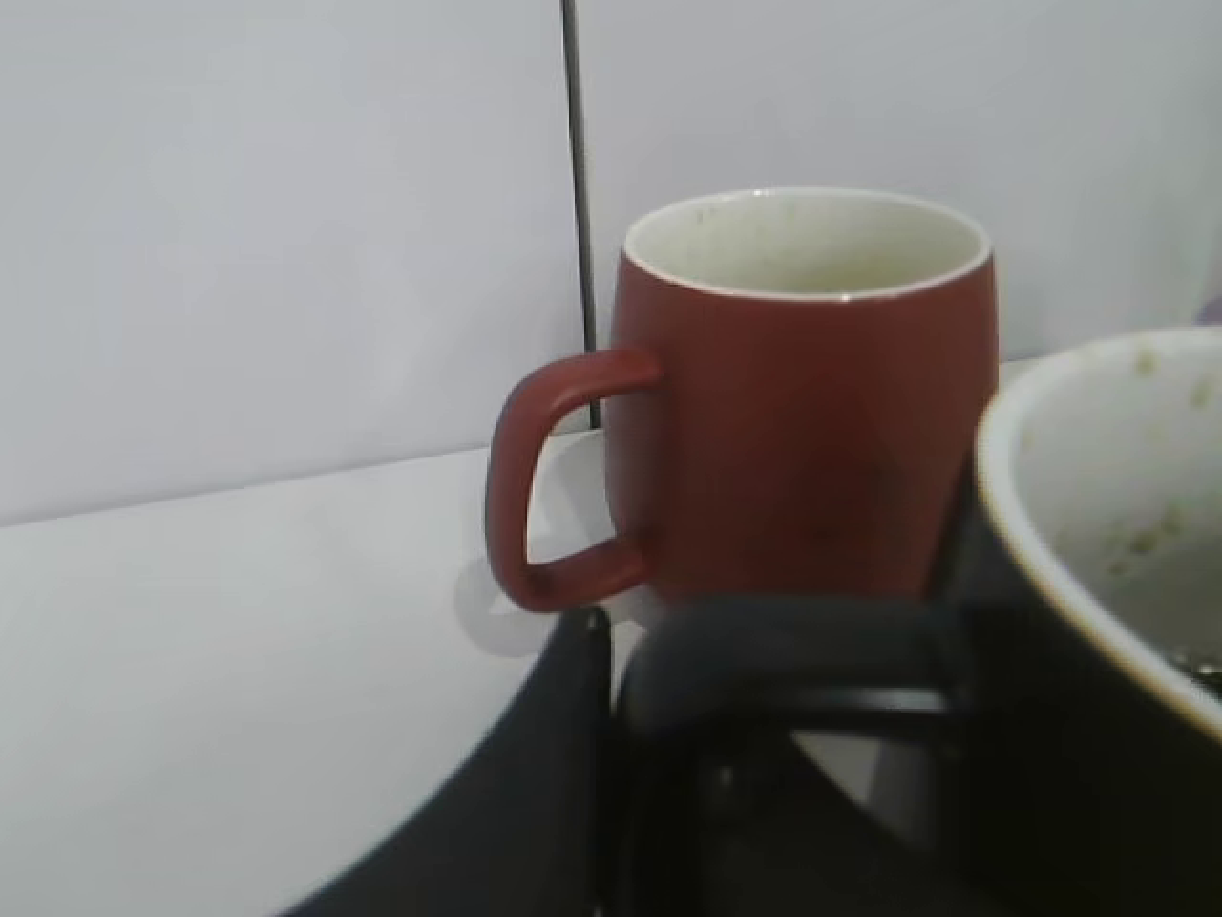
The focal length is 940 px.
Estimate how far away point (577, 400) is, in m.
0.185
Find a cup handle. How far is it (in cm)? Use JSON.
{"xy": [608, 568], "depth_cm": 20.7}
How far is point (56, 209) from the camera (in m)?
0.239
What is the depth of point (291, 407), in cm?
27.8
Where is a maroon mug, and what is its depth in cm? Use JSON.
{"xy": [795, 373], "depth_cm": 17.7}
